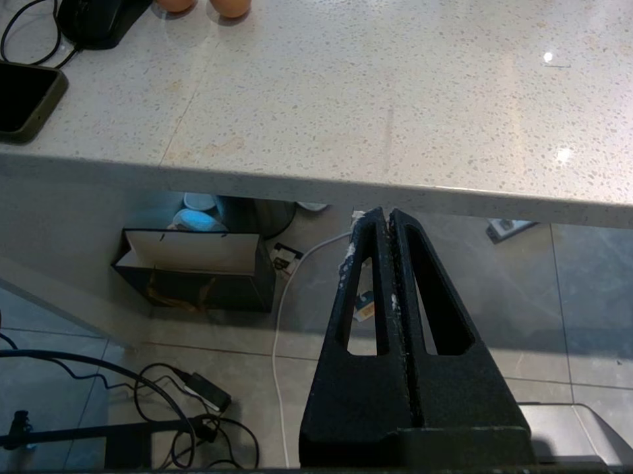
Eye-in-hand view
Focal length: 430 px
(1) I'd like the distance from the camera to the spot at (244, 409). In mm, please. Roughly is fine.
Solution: about 1086 millimetres
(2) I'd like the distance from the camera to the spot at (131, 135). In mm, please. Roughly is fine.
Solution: about 377 millimetres
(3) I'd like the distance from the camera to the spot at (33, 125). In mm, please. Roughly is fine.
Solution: about 379 millimetres
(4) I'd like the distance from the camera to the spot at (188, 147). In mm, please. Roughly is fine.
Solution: about 369 millimetres
